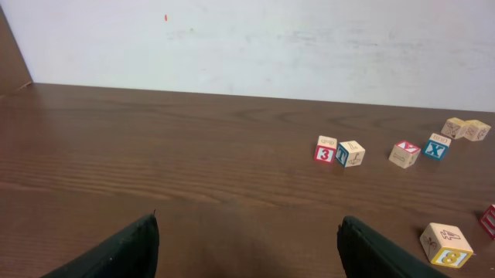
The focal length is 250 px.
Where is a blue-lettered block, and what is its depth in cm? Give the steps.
Location: (438, 142)
Edges: (432, 157), (441, 136)
Span in pixels = √((441 − 432)² + (157 − 136)²) = 23 px
Physical span ≈ 3.9 cm
Depth = focal length × physical span / span in pixels = 250 × 3.9 / 23 = 42.4 cm
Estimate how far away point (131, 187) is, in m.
0.335
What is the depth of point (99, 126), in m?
0.463
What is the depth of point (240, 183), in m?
0.354
